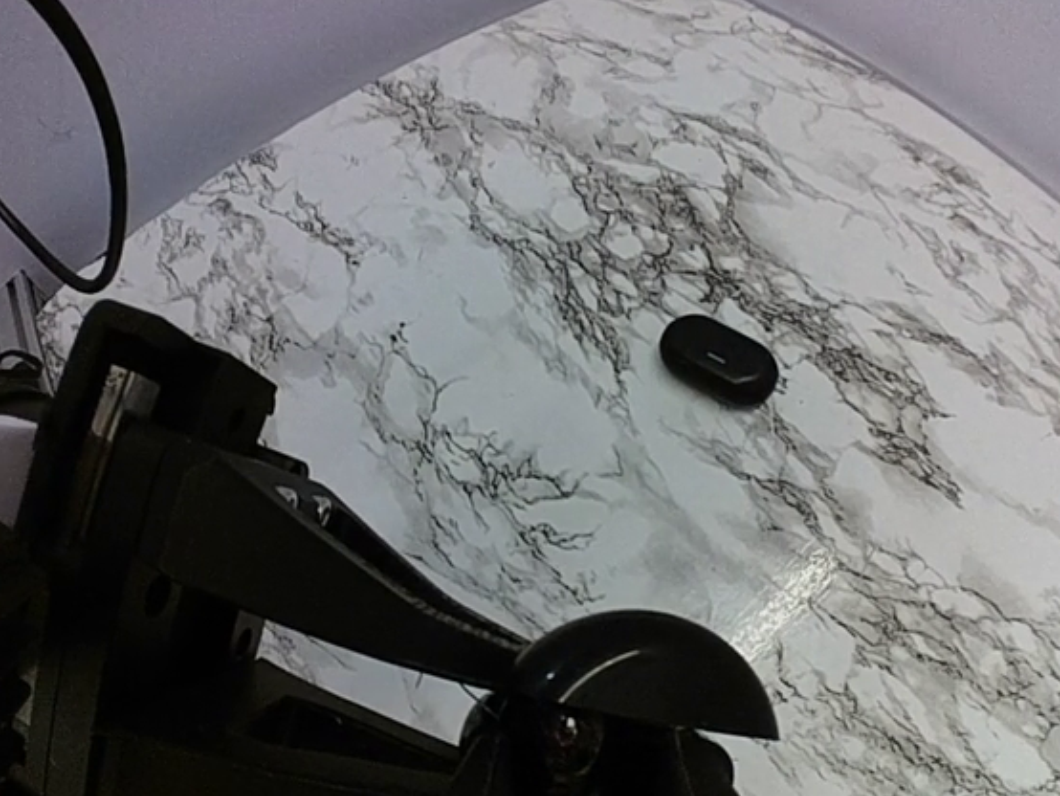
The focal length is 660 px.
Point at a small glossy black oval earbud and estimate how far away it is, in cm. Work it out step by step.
Pixel: (720, 358)
Opposite edges: (662, 332), (775, 385)
Size in the image = √((775 − 662)² + (385 − 332)²) = 125 px
True size ≈ 6.7 cm
Depth = focal length × true size ÷ size in the image = 660 × 6.7 ÷ 125 = 35.4 cm
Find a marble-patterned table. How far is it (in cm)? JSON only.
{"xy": [944, 605], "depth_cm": 30.1}
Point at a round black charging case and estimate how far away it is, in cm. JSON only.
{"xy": [638, 674], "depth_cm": 9.2}
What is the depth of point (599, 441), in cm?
34.4
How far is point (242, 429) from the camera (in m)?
0.12
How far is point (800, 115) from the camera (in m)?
0.47
